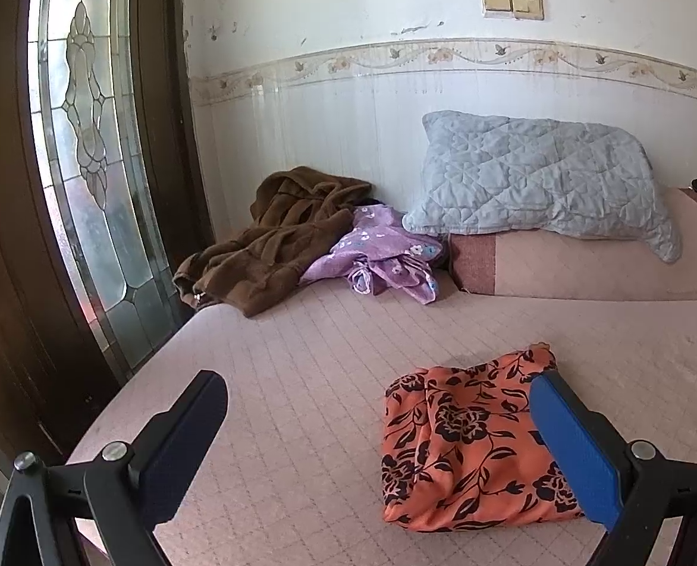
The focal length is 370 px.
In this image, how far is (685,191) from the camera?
69.2 centimetres

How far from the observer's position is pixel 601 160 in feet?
2.087

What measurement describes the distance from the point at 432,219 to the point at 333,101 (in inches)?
21.22

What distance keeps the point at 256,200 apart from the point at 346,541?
0.999m

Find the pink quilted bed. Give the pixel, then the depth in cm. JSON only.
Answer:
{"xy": [288, 366], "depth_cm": 59.5}

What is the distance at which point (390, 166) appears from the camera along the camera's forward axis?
1023 mm

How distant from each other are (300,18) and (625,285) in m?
1.148

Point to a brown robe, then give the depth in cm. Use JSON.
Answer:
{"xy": [282, 235], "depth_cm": 82.8}

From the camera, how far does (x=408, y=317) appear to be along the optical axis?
0.693 m

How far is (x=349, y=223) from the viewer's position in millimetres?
900

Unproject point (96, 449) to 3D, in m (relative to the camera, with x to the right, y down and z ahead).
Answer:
(-0.401, 0.263, 0.429)

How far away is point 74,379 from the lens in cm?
70.9

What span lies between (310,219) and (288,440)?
65.6 cm

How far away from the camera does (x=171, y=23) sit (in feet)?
2.786

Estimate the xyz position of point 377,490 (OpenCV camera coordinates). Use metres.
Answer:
(0.030, 0.238, 0.369)

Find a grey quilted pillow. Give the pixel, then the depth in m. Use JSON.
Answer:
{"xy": [538, 182], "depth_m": 0.641}

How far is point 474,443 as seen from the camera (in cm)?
34.8

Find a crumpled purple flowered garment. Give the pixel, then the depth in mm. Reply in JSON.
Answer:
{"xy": [377, 253], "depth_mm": 721}

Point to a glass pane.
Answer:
(80, 128)

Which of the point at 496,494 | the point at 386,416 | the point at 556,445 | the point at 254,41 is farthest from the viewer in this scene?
the point at 254,41

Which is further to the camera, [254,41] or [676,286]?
[254,41]

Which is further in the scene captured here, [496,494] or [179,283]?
[179,283]
